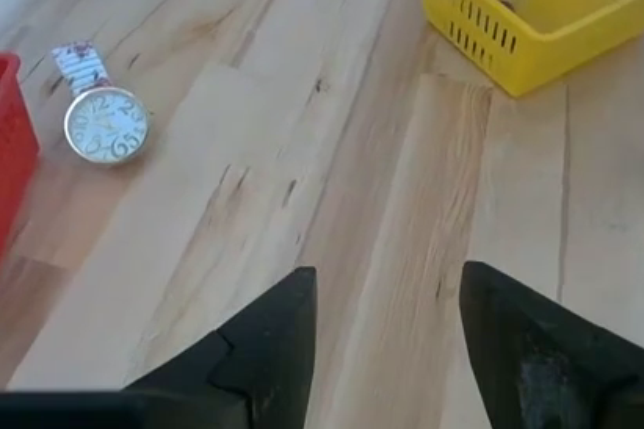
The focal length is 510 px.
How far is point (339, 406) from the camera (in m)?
0.206
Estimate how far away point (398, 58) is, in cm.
32.1
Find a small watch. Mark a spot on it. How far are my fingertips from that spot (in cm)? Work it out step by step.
Where the fingertips would meet: at (395, 284), depth ~ 11.0 cm
Small watch: at (105, 122), depth ~ 25.9 cm
Forward = object depth - fingertip depth = 25.9 - 11.0 = 14.9 cm
Right of the fingertips ~ -13.4 cm
Down from the fingertips ~ -5.7 cm
Total distance = sqrt(forward**2 + right**2 + down**2) = sqrt(14.9**2 + (-13.4)**2 + (-5.7)**2) = 20.8 cm
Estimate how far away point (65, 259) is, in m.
0.240
